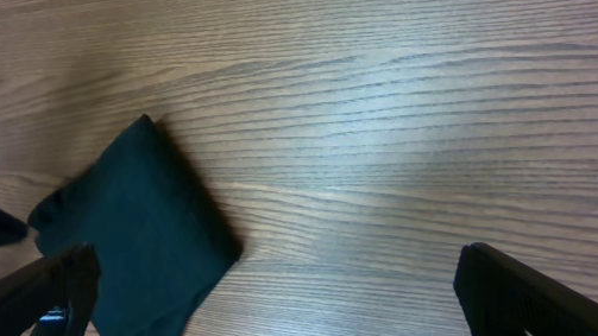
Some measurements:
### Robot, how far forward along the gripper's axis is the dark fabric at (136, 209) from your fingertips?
Something like 23.7 cm.

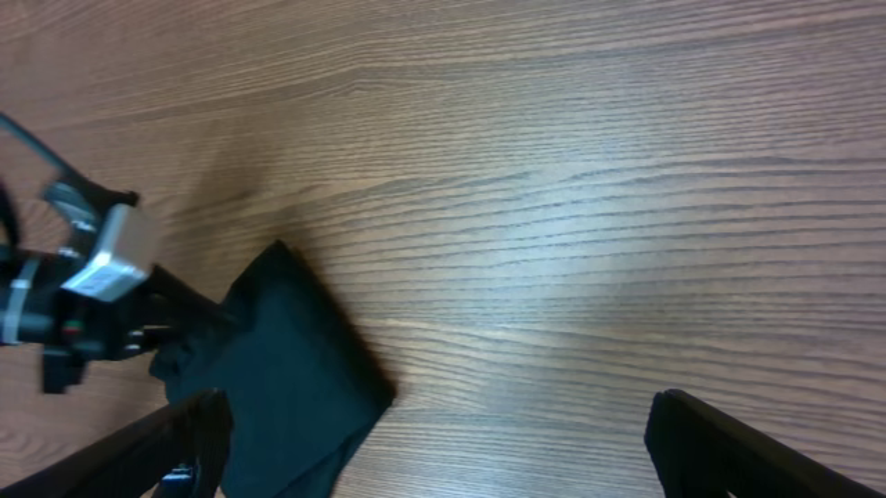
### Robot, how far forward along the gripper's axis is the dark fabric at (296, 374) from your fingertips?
Something like 22.4 cm.

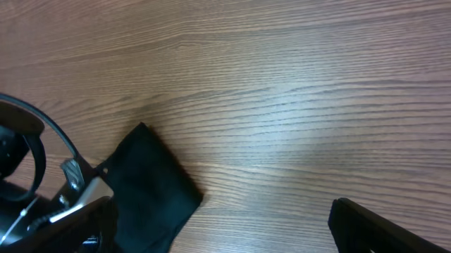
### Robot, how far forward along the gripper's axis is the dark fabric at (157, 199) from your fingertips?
Something like 22.4 cm.

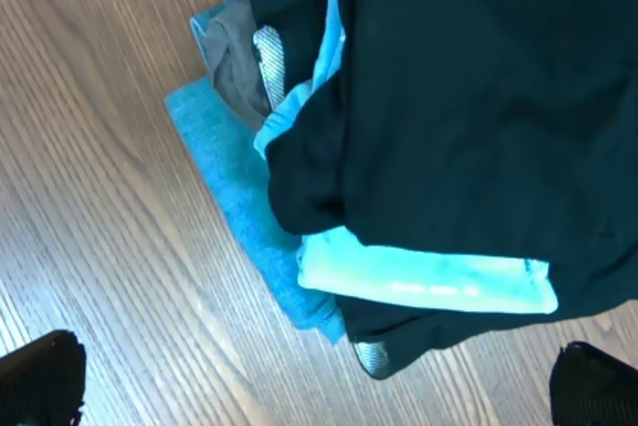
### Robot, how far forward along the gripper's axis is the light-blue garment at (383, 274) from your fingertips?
Something like 15.5 cm.

